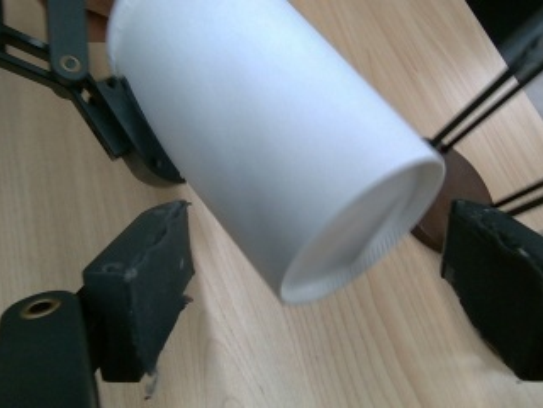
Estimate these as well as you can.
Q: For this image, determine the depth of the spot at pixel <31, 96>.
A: The spot at pixel <31, 96> has a depth from the camera of 216 mm.
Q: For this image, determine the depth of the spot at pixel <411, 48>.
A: The spot at pixel <411, 48> has a depth from the camera of 403 mm.
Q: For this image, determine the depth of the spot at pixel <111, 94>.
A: The spot at pixel <111, 94> has a depth from the camera of 114 mm.
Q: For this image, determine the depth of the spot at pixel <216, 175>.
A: The spot at pixel <216, 175> has a depth from the camera of 93 mm.
